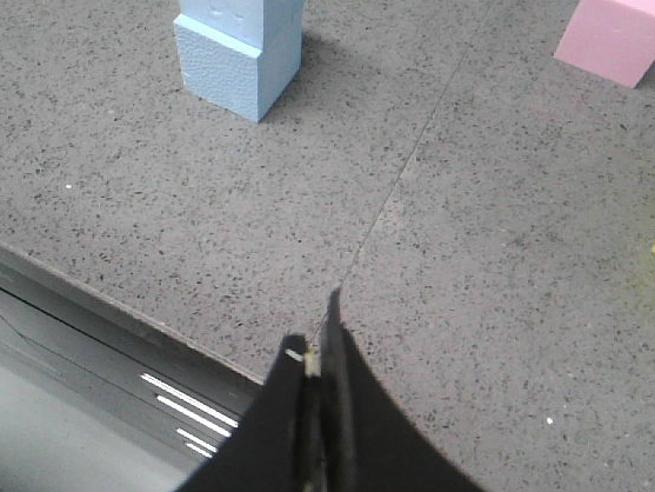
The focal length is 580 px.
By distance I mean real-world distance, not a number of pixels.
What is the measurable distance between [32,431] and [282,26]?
935mm

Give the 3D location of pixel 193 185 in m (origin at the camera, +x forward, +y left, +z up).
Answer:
(0.360, 0.084, 0.038)

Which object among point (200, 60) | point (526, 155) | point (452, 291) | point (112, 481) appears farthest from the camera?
point (112, 481)

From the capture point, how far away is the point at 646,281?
0.354 m

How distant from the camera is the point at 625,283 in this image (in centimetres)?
35.3

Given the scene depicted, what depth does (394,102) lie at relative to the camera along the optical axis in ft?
1.339

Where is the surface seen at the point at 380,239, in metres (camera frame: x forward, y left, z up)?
(0.353, -0.032, 0.004)

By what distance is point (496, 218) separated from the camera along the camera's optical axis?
0.367 meters

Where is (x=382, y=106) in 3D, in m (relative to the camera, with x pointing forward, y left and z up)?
(0.406, -0.039, 0.098)

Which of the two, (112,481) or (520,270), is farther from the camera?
(112,481)

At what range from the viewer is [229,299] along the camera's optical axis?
32.5 centimetres

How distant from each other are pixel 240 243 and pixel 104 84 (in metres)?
0.160

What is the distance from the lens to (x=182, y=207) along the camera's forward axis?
35.1 centimetres

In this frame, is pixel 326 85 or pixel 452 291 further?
pixel 326 85

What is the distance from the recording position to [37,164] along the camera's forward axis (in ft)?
1.171

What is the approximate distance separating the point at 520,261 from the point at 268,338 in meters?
0.157

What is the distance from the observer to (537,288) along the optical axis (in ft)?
1.133

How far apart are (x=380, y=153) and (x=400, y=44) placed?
0.357ft

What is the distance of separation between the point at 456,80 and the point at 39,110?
29.1 centimetres

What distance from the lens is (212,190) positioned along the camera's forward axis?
0.359m

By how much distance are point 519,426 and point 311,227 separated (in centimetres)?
15.6

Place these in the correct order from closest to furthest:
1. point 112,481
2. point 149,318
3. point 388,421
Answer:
point 388,421 < point 149,318 < point 112,481

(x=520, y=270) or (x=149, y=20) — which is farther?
(x=149, y=20)
